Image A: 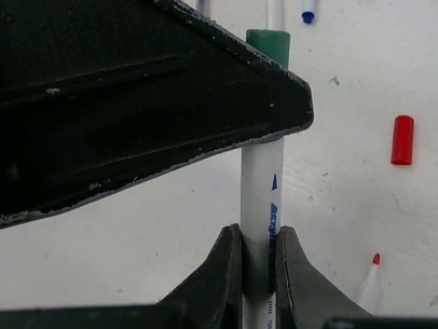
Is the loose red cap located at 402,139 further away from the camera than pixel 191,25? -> yes
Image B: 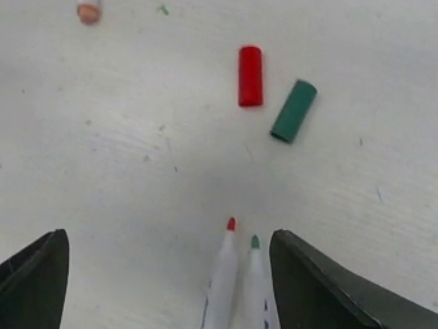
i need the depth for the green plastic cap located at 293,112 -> ~25.7 centimetres
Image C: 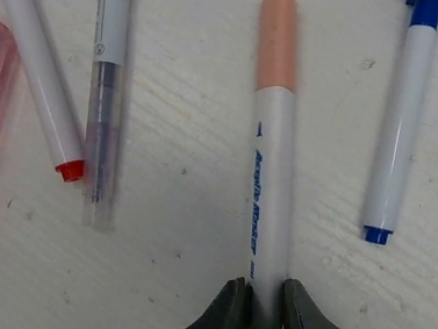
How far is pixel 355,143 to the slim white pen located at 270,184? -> ~3.3 centimetres
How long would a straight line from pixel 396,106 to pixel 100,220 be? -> ~10.6 centimetres
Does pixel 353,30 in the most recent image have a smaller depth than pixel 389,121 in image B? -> yes
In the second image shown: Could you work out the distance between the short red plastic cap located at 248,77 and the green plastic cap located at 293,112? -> ~3.0 centimetres
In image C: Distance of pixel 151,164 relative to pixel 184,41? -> ~4.3 centimetres
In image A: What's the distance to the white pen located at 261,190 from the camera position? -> ~12.5 centimetres
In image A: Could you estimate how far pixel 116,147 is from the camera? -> ~10.1 centimetres
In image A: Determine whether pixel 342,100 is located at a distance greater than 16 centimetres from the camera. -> yes
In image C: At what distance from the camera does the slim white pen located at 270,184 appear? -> ~14.6 centimetres
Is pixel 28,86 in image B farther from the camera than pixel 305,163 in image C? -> yes
